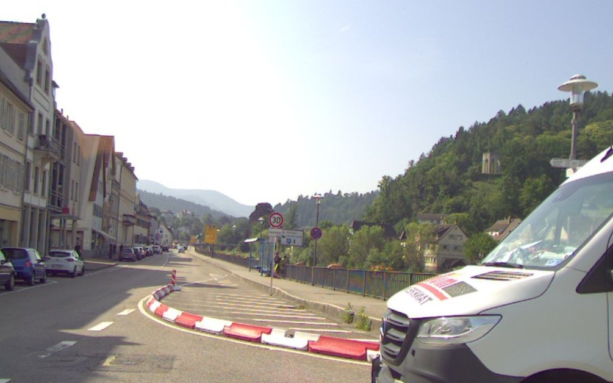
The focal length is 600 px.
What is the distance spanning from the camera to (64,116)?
4788 cm

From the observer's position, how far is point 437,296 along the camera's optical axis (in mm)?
4434

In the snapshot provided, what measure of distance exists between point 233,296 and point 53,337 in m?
11.4

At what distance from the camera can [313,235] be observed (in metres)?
29.7

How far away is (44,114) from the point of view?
4069cm

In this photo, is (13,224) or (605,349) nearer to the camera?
(605,349)

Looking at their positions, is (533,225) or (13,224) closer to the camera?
(533,225)

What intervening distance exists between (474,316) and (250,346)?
573cm

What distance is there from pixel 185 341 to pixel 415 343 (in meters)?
5.87

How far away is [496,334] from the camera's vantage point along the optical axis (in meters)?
4.00

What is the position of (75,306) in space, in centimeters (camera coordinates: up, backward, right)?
(-277, -1441, -586)

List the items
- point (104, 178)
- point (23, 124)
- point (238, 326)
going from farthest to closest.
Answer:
point (104, 178), point (23, 124), point (238, 326)

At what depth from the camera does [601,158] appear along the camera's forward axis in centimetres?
529

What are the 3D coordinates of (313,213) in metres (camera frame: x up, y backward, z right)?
(-1.08, -29.90, 0.22)

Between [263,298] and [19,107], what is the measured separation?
75.8 ft

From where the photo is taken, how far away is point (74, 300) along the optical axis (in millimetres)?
15875

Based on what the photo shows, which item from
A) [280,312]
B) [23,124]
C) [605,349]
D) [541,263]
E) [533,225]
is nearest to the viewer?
[605,349]

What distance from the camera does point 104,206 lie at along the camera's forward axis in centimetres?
7533

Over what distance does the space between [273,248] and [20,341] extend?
30.1 metres

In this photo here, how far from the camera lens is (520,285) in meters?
4.08

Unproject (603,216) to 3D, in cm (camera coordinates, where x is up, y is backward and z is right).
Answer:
(-17, -418, 187)

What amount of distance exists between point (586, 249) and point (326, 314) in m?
10.6

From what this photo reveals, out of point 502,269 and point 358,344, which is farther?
point 358,344
